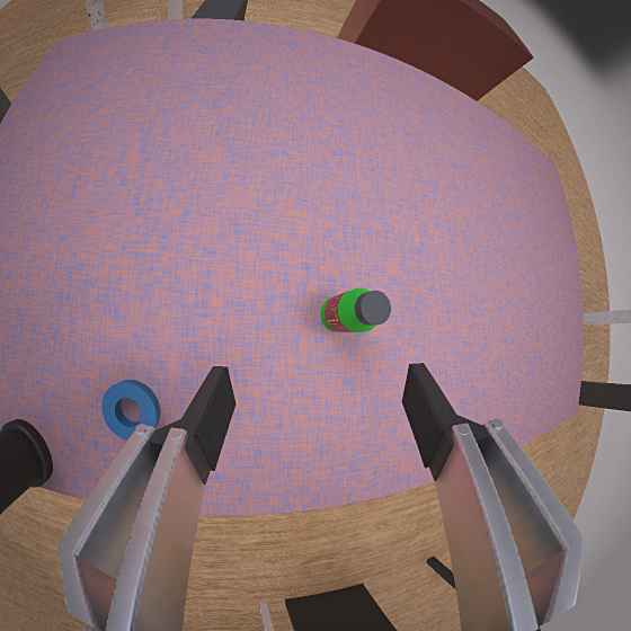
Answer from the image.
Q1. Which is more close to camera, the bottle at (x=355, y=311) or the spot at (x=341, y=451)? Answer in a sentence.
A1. From the camera's viewpoint, the closer of the bottle at (x=355, y=311) and the spot at (x=341, y=451) is the bottle at (x=355, y=311).

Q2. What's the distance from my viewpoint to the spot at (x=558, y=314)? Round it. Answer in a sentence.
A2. From the viewpoint of this photo, the spot at (x=558, y=314) is 49cm away.

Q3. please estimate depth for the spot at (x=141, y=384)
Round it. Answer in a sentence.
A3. In camera coordinates, the spot at (x=141, y=384) has a depth of 25cm.

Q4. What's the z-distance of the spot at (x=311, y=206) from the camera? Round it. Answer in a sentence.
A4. The camera is separated from the spot at (x=311, y=206) by 32cm.

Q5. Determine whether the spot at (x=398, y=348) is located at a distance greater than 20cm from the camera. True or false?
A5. true

